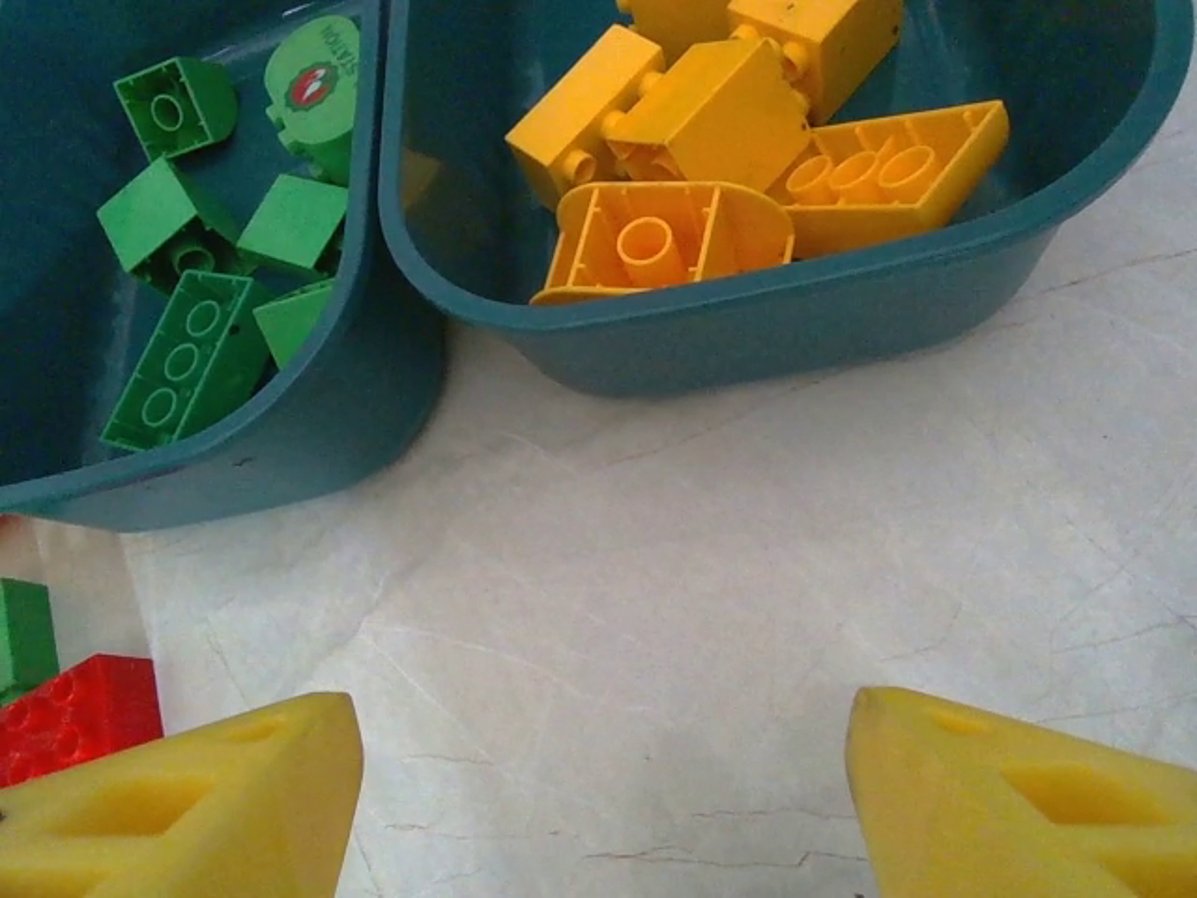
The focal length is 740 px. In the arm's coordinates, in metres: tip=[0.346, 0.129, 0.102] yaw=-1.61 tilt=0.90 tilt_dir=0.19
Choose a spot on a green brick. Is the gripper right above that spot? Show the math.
Green brick: pixel (30, 665)
Going straight down, the gripper lands at: (708, 745)
Error right in the image ≈ -0.211 m
Error up in the image ≈ 0.026 m
Image right, in the arm's axes = (cos(yaw), sin(yaw)) = (cos(-1.61), sin(-1.61)) = (-0.039, -0.999)
Image up, in the arm's axes = (-sin(yaw), cos(yaw)) = (0.999, -0.039)
Move = error right × image right + error up × image up = -0.211 × (-0.039, -0.999) + 0.026 × (0.999, -0.039) = (0.034, 0.210) m
Target = tip + move = (0.346, 0.129) + (0.034, 0.210) = (0.380, 0.339) m
Length of the move = √(0.034² + 0.210²) = 0.213 m
Lined up (within 0.02 m)? 0.213 ≥ 0.02, so no
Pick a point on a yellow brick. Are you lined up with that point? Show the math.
Yellow brick: pixel (558, 148)
Going straight down, the gripper lands at: (708, 745)
Error right in the image ≈ -0.025 m
Error up in the image ≈ 0.153 m
Image right, in the arm's axes = (cos(yaw), sin(yaw)) = (cos(-1.61), sin(-1.61)) = (-0.039, -0.999)
Image up, in the arm's axes = (-sin(yaw), cos(yaw)) = (0.999, -0.039)
Move = error right × image right + error up × image up = -0.025 × (-0.039, -0.999) + 0.153 × (0.999, -0.039) = (0.154, 0.019) m
Target = tip + move = (0.346, 0.129) + (0.154, 0.019) = (0.500, 0.148) m
Length of the move = √(0.154² + 0.019²) = 0.155 m
Lined up (within 0.02 m)? 0.155 ≥ 0.02, so no
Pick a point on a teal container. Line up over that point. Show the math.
Teal container: pixel (1087, 75)
Going straight down, the gripper lands at: (708, 745)
Error right in the image ≈ 0.096 m
Error up in the image ≈ 0.128 m
Image right, in the arm's axes = (cos(yaw), sin(yaw)) = (cos(-1.61), sin(-1.61)) = (-0.039, -0.999)
Image up, in the arm's axes = (-sin(yaw), cos(yaw)) = (0.999, -0.039)
Move = error right × image right + error up × image up = 0.096 × (-0.039, -0.999) + 0.128 × (0.999, -0.039) = (0.124, -0.101) m
Target = tip + move = (0.346, 0.129) + (0.124, -0.101) = (0.470, 0.028) m
Length of the move = √(0.124² + (-0.101)²) = 0.160 m
Lined up before the move (within 0.02 m)? 0.160 ≥ 0.02, so no
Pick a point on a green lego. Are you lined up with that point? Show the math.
Green lego: pixel (180, 103)
Going straight down, the gripper lands at: (708, 745)
Error right in the image ≈ -0.187 m
Error up in the image ≈ 0.238 m
Image right, in the arm's axes = (cos(yaw), sin(yaw)) = (cos(-1.61), sin(-1.61)) = (-0.039, -0.999)
Image up, in the arm's axes = (-sin(yaw), cos(yaw)) = (0.999, -0.039)
Move = error right × image right + error up × image up = -0.187 × (-0.039, -0.999) + 0.238 × (0.999, -0.039) = (0.245, 0.178) m
Target = tip + move = (0.346, 0.129) + (0.245, 0.178) = (0.591, 0.307) m
Length of the move = √(0.245² + 0.178²) = 0.303 m
Lined up (within 0.02 m)? 0.303 ≥ 0.02, so no
